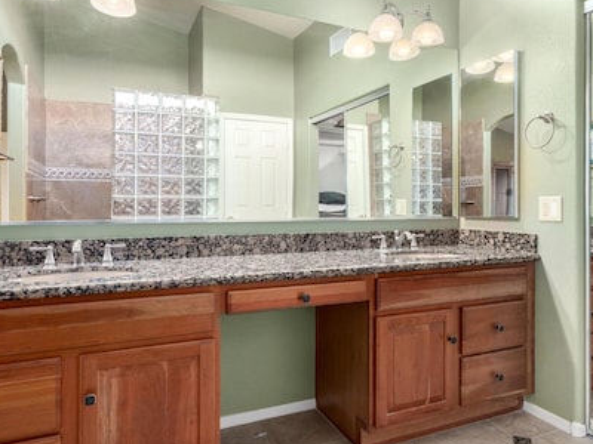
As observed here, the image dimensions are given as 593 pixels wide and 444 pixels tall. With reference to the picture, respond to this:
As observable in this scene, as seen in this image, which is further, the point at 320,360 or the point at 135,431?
the point at 320,360

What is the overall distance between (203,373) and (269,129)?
3.94ft

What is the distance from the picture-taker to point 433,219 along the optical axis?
8.76 ft

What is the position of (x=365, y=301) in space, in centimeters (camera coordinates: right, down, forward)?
(30, 33, 190)

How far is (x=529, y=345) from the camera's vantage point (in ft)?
7.32

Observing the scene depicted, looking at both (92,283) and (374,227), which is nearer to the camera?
(92,283)

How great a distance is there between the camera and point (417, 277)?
6.39ft

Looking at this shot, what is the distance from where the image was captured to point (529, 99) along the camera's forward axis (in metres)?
2.21

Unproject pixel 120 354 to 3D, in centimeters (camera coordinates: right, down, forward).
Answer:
(-57, 43, 154)

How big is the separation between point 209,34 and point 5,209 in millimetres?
1175

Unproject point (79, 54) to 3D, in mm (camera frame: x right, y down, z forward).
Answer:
(-943, -740, 1957)

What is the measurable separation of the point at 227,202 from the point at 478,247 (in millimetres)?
1456

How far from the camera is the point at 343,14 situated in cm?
240

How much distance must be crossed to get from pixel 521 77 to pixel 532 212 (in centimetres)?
73

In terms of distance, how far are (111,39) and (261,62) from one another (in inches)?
27.3

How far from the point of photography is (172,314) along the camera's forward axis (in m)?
1.59

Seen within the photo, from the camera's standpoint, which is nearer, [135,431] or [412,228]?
[135,431]

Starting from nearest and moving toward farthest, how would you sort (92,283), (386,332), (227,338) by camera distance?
(92,283) → (386,332) → (227,338)

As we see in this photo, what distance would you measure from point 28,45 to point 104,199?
71 cm

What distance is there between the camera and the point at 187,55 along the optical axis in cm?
210

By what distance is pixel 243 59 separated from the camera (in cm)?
220

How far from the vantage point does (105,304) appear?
1505 mm

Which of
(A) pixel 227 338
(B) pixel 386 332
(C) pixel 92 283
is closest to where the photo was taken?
(C) pixel 92 283
